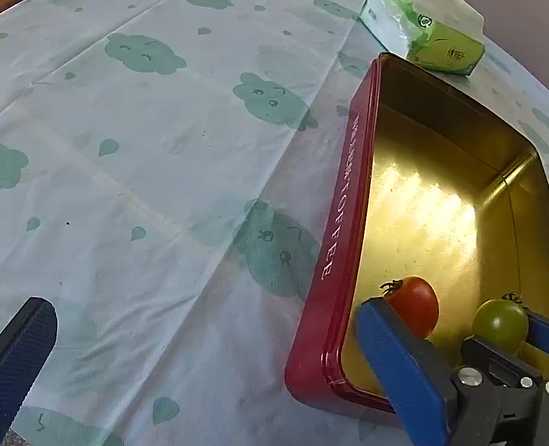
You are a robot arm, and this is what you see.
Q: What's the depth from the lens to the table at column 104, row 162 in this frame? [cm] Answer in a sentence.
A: Measured from the camera, the table at column 104, row 162 is 18.5 cm away.
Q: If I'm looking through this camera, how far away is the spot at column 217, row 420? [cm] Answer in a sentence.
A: The distance between the lens and the spot at column 217, row 420 is 14.2 cm.
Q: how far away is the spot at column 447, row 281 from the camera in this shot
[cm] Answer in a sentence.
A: The spot at column 447, row 281 lies at roughly 21.8 cm from the camera.
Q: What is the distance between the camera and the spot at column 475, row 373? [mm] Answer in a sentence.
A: Along the camera's viewing axis, the spot at column 475, row 373 is 75 mm out.
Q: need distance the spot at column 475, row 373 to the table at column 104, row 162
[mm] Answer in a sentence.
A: The estimated distance from the table at column 104, row 162 to the spot at column 475, row 373 is 197 mm.
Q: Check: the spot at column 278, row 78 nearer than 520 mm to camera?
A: Yep.
